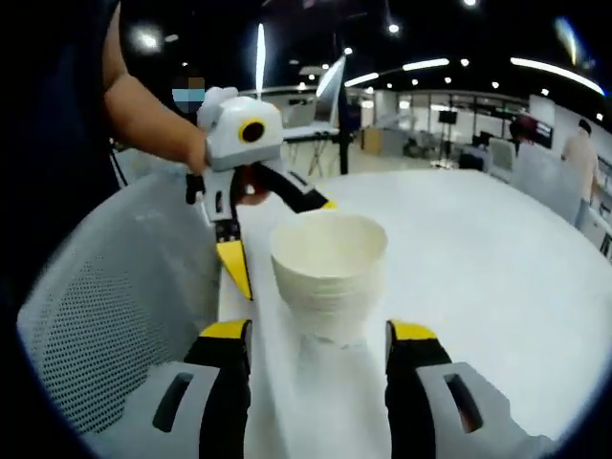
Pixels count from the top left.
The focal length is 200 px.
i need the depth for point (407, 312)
About 19.1 cm.

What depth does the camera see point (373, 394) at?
12.1 cm, roughly.

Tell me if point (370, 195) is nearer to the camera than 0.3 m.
No

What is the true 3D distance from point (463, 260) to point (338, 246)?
About 25.7 cm apart.

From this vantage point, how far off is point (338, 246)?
Around 11.8 cm.

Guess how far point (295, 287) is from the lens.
I'd say 9.9 cm.

